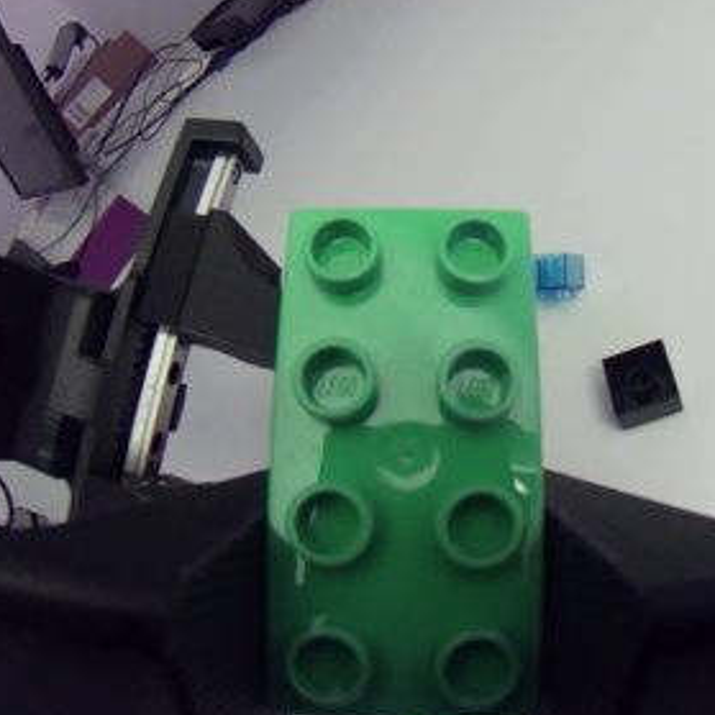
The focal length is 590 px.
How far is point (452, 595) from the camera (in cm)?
7.6
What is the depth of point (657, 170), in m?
0.334
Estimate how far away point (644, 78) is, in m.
0.381
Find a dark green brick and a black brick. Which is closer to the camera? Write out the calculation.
Dark green brick: at (401, 488), depth ≈ 7.8 cm
Black brick: at (644, 380), depth ≈ 25.4 cm
Depths: 7.8 < 25.4
Closer: dark green brick
